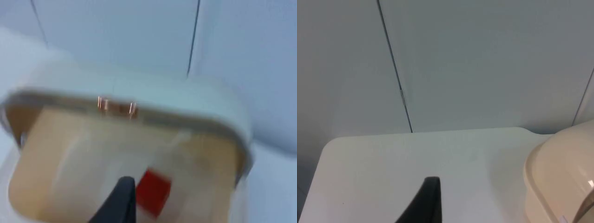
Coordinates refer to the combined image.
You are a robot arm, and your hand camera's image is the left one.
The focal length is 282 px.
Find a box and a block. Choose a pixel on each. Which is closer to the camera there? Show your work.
Box: at (130, 153), depth ≈ 57.4 cm
Block: at (153, 192), depth ≈ 49.7 cm
Depths: 49.7 < 57.4
Answer: block
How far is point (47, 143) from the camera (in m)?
0.509
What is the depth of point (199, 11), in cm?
47.2
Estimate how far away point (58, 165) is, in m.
0.554
